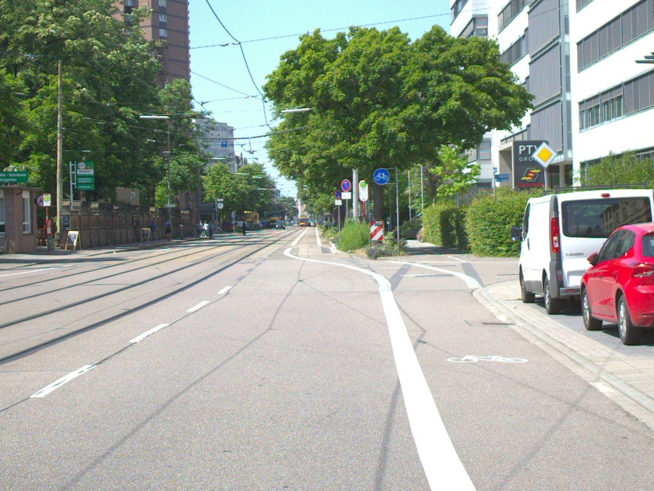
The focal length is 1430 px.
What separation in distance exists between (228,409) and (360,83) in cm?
4352

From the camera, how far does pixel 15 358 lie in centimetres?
1644

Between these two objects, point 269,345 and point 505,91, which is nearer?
point 269,345

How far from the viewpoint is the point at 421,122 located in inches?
2105

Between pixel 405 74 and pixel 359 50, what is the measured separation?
237cm

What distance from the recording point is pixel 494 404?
40.1 ft

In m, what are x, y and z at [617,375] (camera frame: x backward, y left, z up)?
(-14.24, -2.90, -1.29)

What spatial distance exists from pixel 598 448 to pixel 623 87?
58540 millimetres

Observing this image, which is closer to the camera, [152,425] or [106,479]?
[106,479]

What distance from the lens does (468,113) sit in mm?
52871

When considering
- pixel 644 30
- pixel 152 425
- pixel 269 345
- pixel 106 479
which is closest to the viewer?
pixel 106 479

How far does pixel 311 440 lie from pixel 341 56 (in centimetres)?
4791

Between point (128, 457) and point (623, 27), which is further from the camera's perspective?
point (623, 27)

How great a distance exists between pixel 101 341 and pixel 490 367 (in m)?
5.77

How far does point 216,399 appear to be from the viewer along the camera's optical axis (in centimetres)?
1227

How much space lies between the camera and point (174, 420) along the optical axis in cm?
1105

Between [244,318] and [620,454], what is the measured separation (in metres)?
13.4

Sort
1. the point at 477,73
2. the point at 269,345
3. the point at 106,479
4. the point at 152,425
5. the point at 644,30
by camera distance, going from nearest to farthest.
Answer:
the point at 106,479, the point at 152,425, the point at 269,345, the point at 477,73, the point at 644,30

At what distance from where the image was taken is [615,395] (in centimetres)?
1284

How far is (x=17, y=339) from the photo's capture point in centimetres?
1911

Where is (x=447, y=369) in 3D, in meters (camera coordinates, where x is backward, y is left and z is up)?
(-15.14, -1.28, -1.30)

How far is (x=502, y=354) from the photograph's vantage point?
1683 centimetres

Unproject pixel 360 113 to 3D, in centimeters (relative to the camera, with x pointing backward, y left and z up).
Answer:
(-5509, -128, 505)
